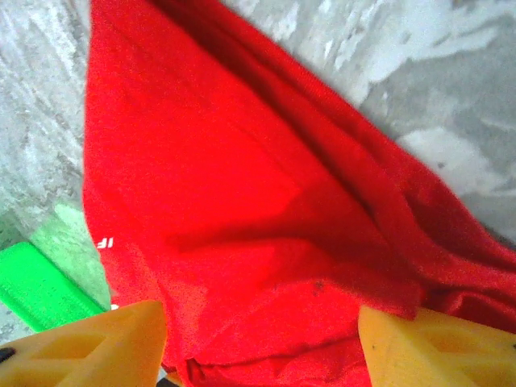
Question: What's the along-axis gap between the gripper tips and the red cloth located at x=247, y=203 in cm? Roughly is fine. Tell me briefly.
Answer: Looks like 3 centimetres.

Question: Does the ray from the fingers go within 4 centimetres of the red cloth located at x=247, y=203? Reply YES or NO.
Answer: YES.

